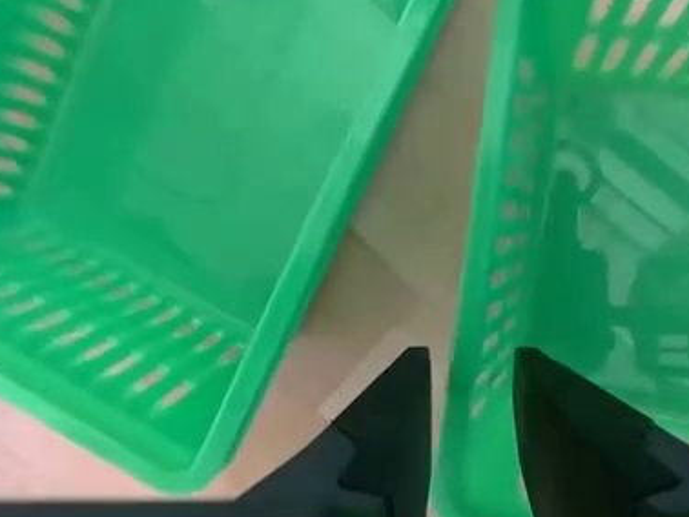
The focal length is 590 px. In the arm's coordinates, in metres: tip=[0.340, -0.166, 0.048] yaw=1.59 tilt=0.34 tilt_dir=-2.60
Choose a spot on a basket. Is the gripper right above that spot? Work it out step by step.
Basket: pixel (123, 108)
Going straight down, the gripper lands at: (478, 376)
Gap right in the image ≈ -0.111 m
Gap up in the image ≈ 0.064 m
Image right, in the arm's axes = (cos(yaw), sin(yaw)) = (cos(1.59), sin(1.59)) = (-0.019, 1.000)
Image up, in the arm's axes = (-sin(yaw), cos(yaw)) = (-1.000, -0.019)
Move = gap right * image right + gap up * image up = -0.111 * (-0.019, 1.000) + 0.064 * (-1.000, -0.019) = (-0.062, -0.112) m
Target = tip + move = (0.340, -0.166) + (-0.062, -0.112) = (0.278, -0.278) m
Length of the move = sqrt((-0.062)^2 + (-0.112)^2) = 0.128 m
Lined up (within 0.02 m)? 0.128 >= 0.02, so no
